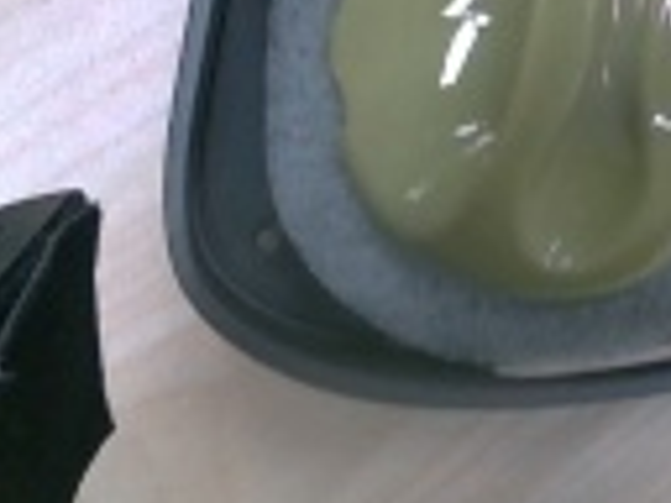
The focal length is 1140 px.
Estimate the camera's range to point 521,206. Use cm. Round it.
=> about 15 centimeters
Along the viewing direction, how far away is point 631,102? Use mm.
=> about 146 millimeters
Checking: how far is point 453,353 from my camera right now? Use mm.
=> about 166 millimeters
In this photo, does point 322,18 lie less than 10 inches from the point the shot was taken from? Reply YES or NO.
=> YES
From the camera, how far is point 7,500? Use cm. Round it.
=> about 8 centimeters
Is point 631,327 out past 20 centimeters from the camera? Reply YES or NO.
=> NO
